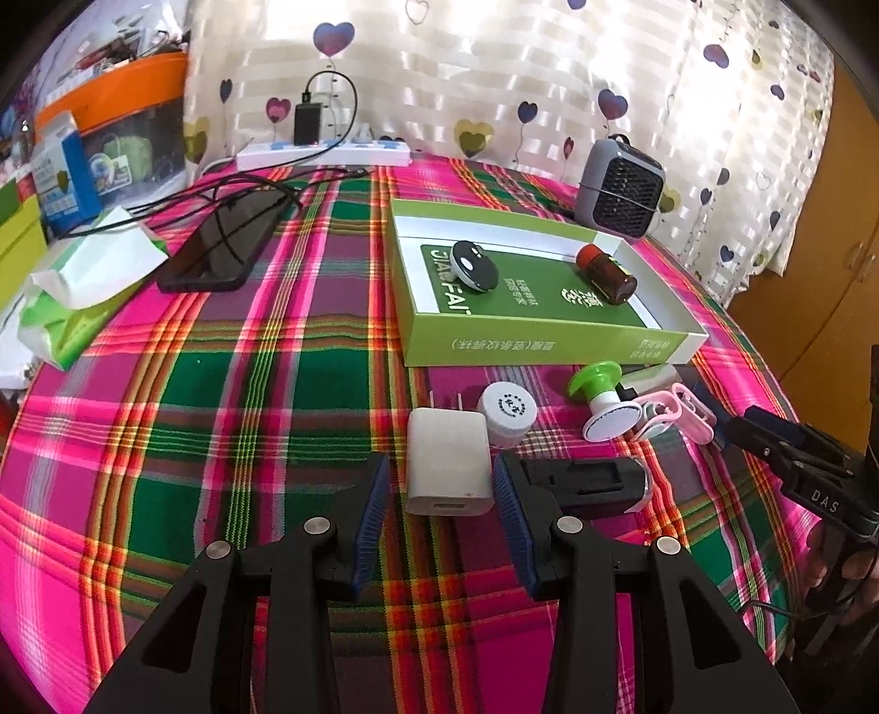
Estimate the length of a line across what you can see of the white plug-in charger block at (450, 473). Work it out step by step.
True span ≈ 4.2 cm
Edge pixels: (450, 515), (451, 409)
Span in the image = √((451 − 450)² + (515 − 409)²) = 106 px
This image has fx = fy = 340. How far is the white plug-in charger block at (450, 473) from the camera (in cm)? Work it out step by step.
Depth = focal length × true span / span in the image = 340 × 4.2 / 106 = 13.5 cm
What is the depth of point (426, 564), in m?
0.114
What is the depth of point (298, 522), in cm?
11.4
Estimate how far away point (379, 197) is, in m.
0.316
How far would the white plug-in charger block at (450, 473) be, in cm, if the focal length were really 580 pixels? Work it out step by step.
Depth = focal length × true span / span in the image = 580 × 4.2 / 106 = 23.0 cm
